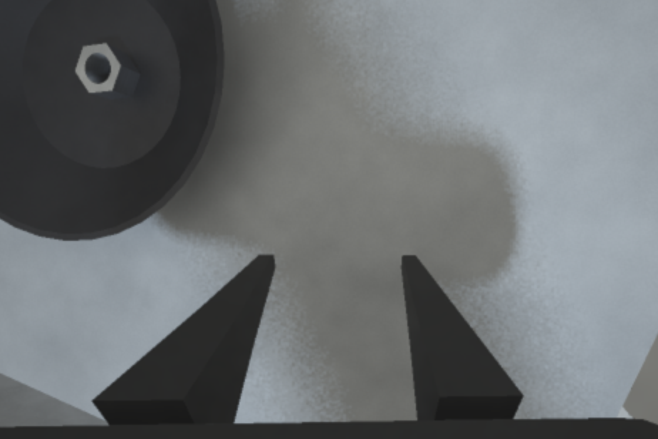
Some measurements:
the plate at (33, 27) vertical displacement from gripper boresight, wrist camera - up: 83 millimetres
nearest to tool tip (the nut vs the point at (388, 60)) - the point at (388, 60)
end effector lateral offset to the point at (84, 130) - left: 120 millimetres
